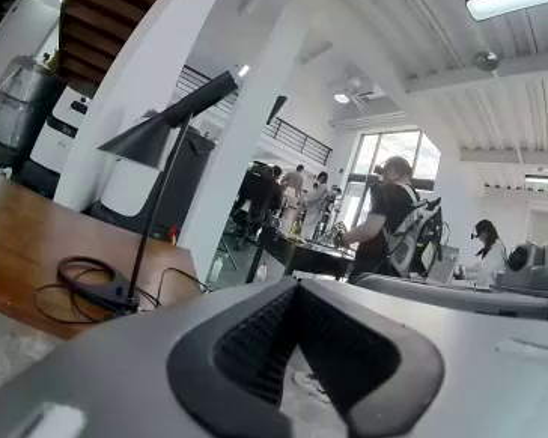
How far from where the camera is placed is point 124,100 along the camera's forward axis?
1.429 m

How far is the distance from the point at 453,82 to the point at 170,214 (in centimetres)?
283.5

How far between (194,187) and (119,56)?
104.8 cm

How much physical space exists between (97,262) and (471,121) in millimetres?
3744

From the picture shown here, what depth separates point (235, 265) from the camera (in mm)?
2253

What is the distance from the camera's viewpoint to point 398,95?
2.057m

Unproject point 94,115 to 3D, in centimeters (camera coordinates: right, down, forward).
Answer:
(-113.2, -57.8, 112.1)

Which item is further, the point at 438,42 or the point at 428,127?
the point at 428,127

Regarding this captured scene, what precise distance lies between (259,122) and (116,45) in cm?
230.4

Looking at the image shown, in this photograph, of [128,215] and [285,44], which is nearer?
[285,44]

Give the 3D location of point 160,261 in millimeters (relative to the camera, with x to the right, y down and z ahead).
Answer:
(-387, 153, 758)

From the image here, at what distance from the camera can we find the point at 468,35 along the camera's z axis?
3.608 feet

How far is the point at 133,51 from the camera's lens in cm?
109.1

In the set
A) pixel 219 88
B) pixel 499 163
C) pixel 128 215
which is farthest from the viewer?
pixel 499 163

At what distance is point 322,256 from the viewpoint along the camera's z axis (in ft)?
4.672

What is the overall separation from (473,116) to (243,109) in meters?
2.936

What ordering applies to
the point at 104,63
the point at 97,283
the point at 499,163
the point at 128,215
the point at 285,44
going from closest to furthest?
1. the point at 97,283
2. the point at 285,44
3. the point at 128,215
4. the point at 104,63
5. the point at 499,163

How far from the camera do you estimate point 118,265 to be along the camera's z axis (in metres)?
0.600

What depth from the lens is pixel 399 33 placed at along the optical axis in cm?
146.6

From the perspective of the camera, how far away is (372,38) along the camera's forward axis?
1627mm

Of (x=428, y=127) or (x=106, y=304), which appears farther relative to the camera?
(x=428, y=127)

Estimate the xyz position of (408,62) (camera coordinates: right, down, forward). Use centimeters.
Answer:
(141.5, -160.0, 176.1)

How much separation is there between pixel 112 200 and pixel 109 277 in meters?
1.316
